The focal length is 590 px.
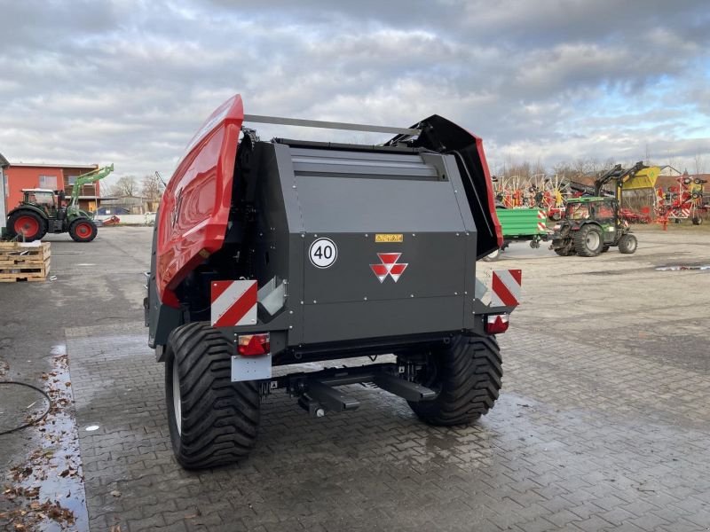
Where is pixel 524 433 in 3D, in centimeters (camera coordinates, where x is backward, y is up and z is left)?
(-474, -135, -137)

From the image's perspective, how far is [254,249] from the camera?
4152mm

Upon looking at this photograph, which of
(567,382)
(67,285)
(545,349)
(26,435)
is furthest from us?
(67,285)

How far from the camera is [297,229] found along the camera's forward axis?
353 cm

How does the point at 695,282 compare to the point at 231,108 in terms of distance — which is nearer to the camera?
the point at 231,108

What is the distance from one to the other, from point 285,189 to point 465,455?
2.32 meters

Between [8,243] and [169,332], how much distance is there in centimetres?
1146

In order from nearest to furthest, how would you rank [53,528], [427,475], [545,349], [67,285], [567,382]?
[53,528], [427,475], [567,382], [545,349], [67,285]

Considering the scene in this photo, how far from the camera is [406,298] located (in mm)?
3885

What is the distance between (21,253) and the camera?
14.2m

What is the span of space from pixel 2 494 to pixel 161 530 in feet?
4.02

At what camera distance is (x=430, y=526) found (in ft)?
10.8

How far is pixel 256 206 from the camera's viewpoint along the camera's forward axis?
406 cm

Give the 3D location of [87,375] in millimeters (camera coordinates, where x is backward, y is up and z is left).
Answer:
(-6359, -1188, 2901)

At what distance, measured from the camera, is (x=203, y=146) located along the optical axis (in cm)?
414

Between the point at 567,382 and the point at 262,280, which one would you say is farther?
the point at 567,382

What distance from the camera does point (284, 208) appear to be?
3.59 metres

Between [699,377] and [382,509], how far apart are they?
451 centimetres

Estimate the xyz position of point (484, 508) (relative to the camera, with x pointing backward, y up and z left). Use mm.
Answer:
(-3502, -1449, -771)

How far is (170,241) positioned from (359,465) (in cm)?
214

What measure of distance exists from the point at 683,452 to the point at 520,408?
1375mm

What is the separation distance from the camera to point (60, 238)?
30.7 meters

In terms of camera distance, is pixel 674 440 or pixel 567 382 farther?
pixel 567 382
